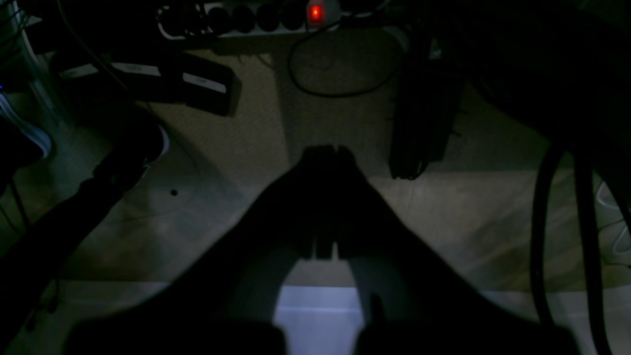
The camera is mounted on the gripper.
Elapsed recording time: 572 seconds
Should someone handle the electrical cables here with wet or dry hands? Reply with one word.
Dry
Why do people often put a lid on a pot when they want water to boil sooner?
A lid keeps heat and steam in, so the water warms up faster.
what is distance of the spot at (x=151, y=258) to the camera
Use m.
Roughly 1.211 metres.
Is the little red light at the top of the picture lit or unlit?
The little red light is lit.
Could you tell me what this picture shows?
It is a dim view of a dark gripper over a brownish surface, with black cables, dark plug-like objects and a strip with a red light around the edges.
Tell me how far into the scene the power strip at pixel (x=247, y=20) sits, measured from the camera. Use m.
Roughly 0.479 metres.
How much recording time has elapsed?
The elapsed recording time is 572 seconds.
